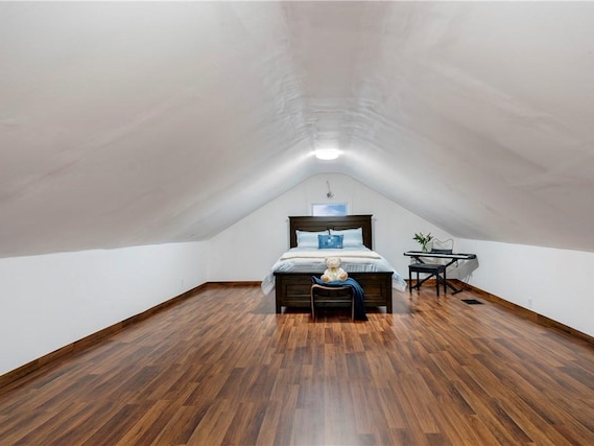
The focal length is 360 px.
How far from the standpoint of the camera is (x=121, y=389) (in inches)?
102

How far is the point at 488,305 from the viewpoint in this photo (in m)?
4.96

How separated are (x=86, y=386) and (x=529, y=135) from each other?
3352 millimetres

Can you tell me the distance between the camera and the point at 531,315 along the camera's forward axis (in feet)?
13.7

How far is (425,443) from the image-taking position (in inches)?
71.4

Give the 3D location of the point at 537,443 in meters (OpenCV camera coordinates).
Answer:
(1.22, 1.12, 1.77)

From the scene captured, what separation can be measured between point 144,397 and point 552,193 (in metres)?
3.16

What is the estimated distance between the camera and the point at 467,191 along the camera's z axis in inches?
144

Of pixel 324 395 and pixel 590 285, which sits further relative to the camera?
pixel 590 285

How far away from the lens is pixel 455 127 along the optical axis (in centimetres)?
245

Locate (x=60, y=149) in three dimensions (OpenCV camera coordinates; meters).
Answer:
(-1.17, -0.36, 1.82)

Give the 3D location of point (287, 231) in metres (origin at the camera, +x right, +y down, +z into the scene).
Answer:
(-0.18, 0.17, 7.17)

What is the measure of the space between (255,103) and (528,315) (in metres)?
4.02

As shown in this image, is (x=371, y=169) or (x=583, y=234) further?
(x=371, y=169)

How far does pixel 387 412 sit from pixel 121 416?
1.61 m

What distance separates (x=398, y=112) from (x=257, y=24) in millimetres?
1414

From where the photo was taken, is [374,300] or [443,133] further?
[374,300]

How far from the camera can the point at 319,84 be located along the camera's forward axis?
2673 mm

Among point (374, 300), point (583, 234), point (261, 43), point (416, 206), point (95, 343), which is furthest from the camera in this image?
point (416, 206)

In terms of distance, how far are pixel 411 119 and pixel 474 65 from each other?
3.44ft

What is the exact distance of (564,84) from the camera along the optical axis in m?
1.46

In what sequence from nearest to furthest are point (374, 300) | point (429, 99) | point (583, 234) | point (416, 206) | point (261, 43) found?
point (261, 43) → point (429, 99) → point (583, 234) → point (374, 300) → point (416, 206)

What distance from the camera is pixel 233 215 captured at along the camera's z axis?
21.1ft
